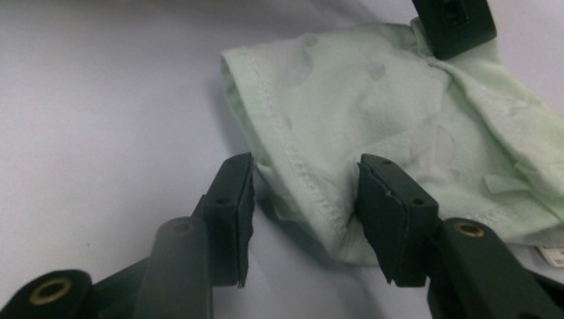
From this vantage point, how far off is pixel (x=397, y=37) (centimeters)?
It's 11.0 centimeters away.
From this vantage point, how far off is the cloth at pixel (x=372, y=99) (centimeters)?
The depth is 9.4 centimeters.
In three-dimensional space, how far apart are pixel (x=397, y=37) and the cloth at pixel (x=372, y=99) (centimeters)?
Estimated: 3.3 centimeters.
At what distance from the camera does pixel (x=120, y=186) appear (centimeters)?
That's 10.6 centimeters.
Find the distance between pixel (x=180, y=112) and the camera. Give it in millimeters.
The camera is 123 millimeters from pixel (x=180, y=112).
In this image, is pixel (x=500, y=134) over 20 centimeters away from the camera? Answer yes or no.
No
